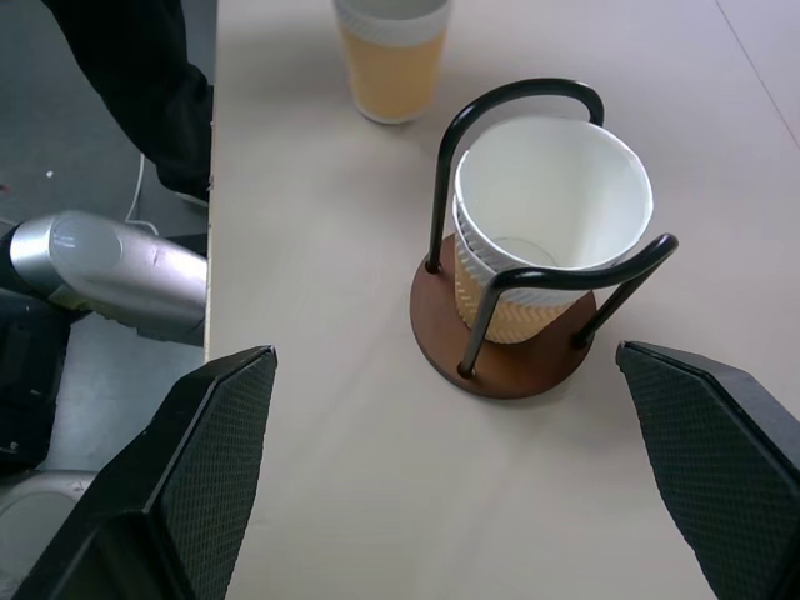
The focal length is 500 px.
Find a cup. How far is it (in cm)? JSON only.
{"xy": [393, 38], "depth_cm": 28.3}
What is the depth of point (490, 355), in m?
0.272
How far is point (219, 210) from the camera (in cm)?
31.7
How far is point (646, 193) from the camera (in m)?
0.187
